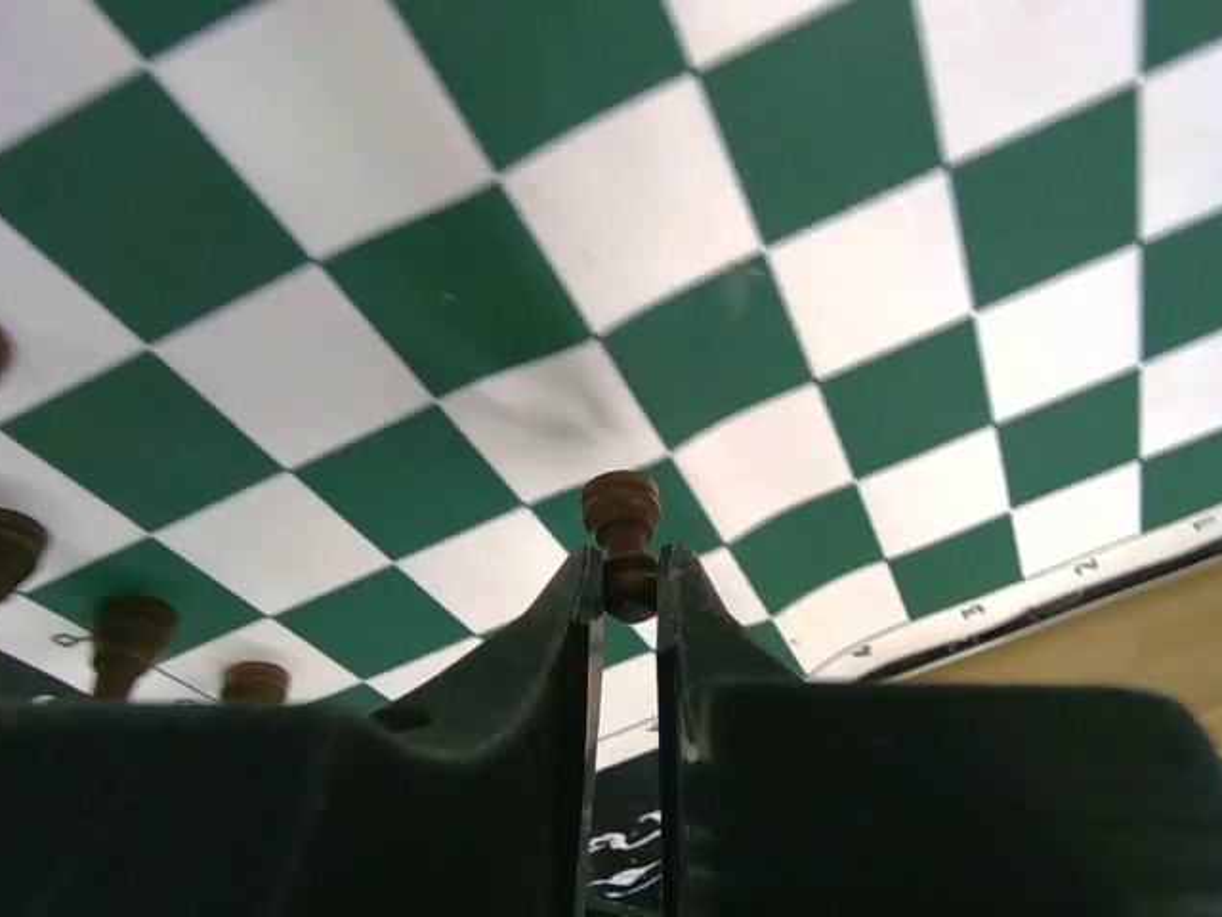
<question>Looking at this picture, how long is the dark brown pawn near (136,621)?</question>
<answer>0.8 inches</answer>
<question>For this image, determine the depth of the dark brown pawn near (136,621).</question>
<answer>7.6 inches</answer>
